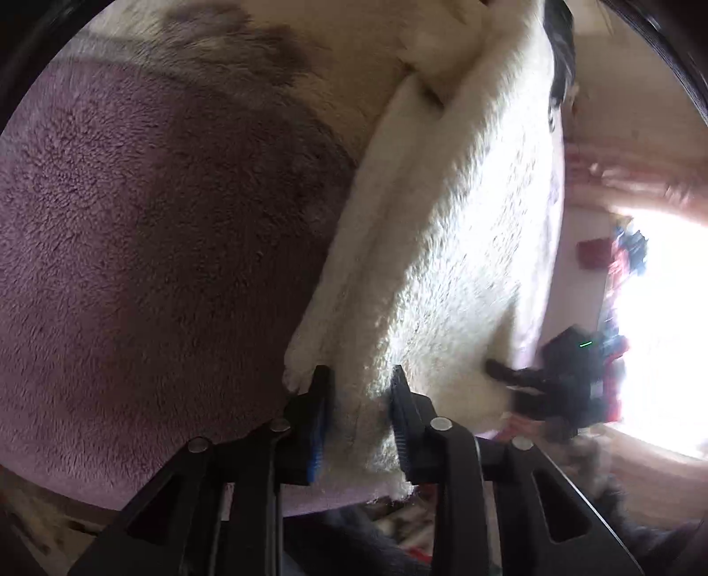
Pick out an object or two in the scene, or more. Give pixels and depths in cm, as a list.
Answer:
- white fuzzy garment (443, 248): 10.1 cm
- purple fleece blanket (146, 248): 9.3 cm

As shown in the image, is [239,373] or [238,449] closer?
[238,449]

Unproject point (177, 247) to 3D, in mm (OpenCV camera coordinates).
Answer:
(-80, -23, 103)

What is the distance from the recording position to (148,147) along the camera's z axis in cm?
8.0

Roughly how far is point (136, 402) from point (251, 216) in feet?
0.377

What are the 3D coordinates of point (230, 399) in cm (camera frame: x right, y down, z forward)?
(-7.0, 5.7, 13.4)

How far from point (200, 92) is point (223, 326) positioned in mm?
118

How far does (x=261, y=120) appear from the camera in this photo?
0.109 meters

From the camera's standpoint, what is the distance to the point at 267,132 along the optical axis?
0.113 m

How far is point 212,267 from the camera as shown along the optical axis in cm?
11.7

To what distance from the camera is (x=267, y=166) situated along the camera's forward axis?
11.9 cm

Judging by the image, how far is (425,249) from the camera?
94 millimetres

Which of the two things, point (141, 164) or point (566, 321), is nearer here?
point (141, 164)

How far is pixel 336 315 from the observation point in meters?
0.107

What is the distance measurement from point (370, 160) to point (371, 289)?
0.064 metres

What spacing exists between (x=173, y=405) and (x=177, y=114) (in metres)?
0.143

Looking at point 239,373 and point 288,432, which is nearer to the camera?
point 288,432

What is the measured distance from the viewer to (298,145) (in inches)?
4.94
